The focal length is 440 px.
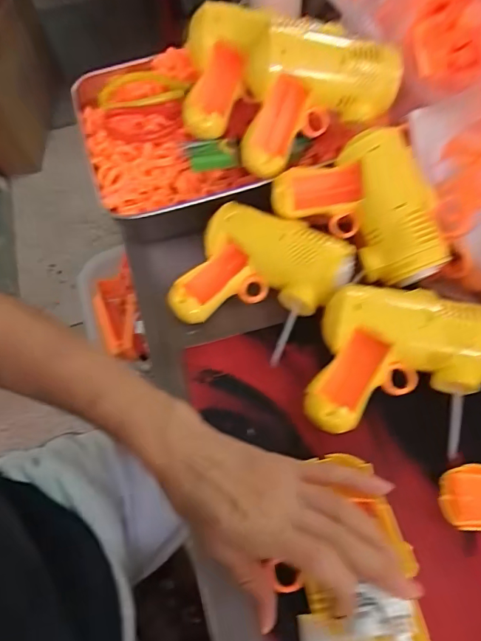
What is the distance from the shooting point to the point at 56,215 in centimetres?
154.4

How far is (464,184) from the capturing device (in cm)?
38.3

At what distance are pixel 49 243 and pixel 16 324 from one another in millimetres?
1319

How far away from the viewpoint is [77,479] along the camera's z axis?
44.3 cm

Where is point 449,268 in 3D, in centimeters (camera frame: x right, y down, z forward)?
(18.9, -4.3, 39.7)

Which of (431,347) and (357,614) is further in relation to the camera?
(431,347)

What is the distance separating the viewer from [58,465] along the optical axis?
453mm

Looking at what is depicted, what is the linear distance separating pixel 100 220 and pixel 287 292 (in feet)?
4.073

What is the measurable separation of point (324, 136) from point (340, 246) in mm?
141

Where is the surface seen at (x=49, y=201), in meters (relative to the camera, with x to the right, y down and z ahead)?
(-0.644, -0.387, 1.576)

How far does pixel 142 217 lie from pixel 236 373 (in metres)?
0.167

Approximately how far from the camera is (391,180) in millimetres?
374

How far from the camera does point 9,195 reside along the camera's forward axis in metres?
1.606

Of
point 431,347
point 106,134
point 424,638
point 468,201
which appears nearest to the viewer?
point 424,638

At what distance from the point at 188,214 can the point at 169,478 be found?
0.817 feet

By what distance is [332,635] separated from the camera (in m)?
0.245

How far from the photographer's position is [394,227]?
1.208ft

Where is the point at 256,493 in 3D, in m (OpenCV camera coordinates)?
(0.010, 0.107, 0.260)

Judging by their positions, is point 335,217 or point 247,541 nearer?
point 247,541

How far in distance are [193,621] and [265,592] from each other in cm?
26.6

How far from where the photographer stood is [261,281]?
0.398 metres

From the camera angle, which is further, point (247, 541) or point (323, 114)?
point (323, 114)

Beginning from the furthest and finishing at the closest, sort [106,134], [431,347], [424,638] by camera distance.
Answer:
1. [106,134]
2. [431,347]
3. [424,638]
